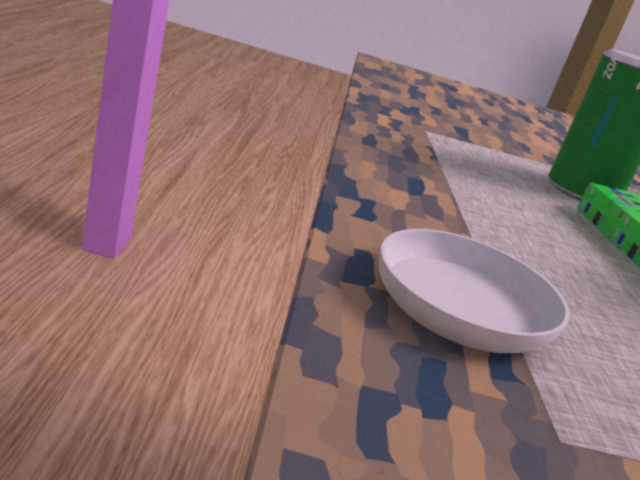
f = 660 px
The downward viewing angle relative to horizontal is 25 degrees.
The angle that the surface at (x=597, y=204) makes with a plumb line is 0 degrees.
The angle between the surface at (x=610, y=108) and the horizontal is 90 degrees.
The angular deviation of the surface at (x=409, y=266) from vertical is 90 degrees.
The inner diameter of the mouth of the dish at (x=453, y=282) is 9.4 centimetres.
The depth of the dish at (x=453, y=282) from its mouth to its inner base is 1.5 centimetres.
